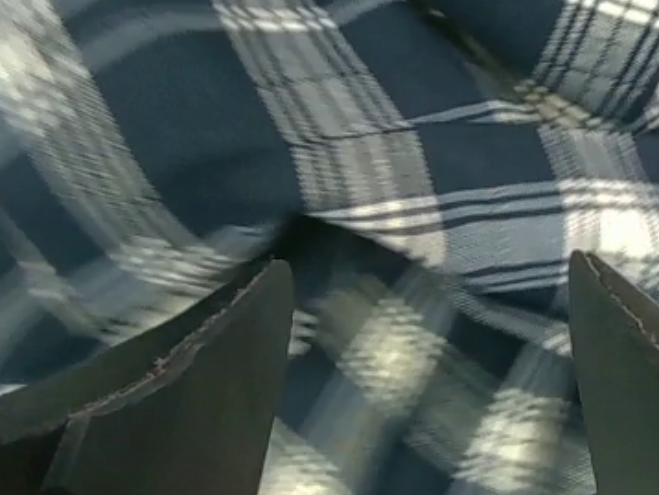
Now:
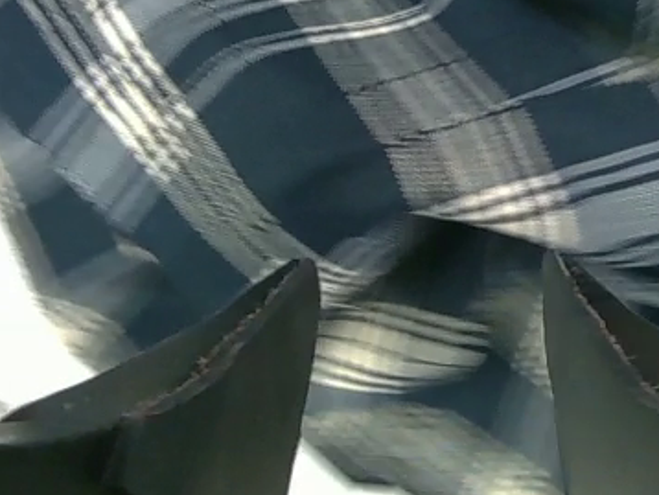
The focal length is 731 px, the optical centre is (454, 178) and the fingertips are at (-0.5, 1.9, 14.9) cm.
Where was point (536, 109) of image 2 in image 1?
[428, 134]
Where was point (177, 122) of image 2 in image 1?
[66, 78]
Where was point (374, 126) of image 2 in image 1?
[281, 122]
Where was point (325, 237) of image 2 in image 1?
[207, 221]
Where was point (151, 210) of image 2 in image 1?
[9, 164]
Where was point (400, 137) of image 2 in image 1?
[305, 138]
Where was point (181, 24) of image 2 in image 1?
out of view
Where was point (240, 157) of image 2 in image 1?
[131, 127]
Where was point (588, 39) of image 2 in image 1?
[479, 76]
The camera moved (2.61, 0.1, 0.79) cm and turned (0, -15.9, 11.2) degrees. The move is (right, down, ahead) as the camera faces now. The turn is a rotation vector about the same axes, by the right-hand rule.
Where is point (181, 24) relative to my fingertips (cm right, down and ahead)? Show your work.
Same point in image 1: out of view, so can't triangulate
Estimated depth ≈ 23.4 cm
Right of the camera = (x − centre x) × depth / focal length = (181 − 454) × 23.4 / 731 = -8.7 cm
Down from the camera = (y − centre y) × depth / focal length = (24 − 178) × 23.4 / 731 = -4.9 cm
From the fingertips = (right, down, depth) − fingertips = (-8.7, -4.9, 23.4) − (-0.5, 1.9, 14.9) = (-8.2, -6.8, 8.5) cm
Between the fingers? no
